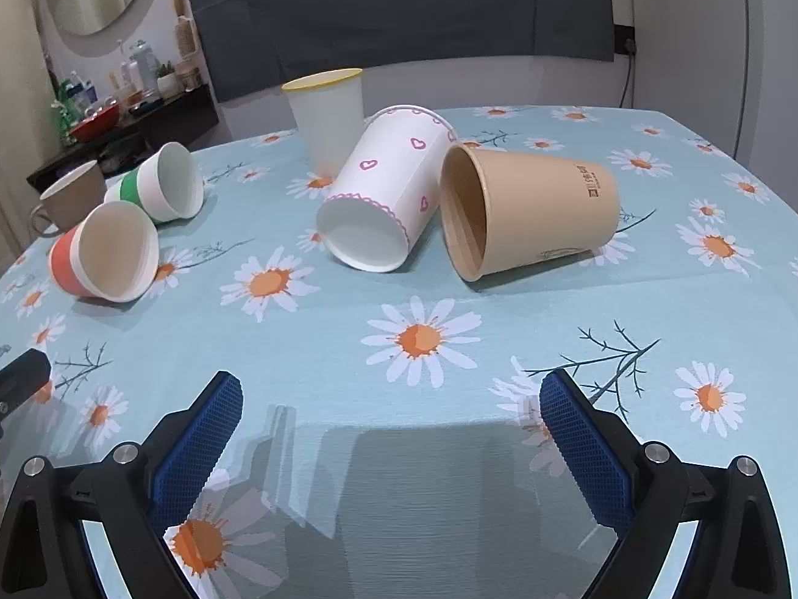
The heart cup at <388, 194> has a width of 6 cm.
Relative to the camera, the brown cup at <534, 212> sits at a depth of 16 cm.
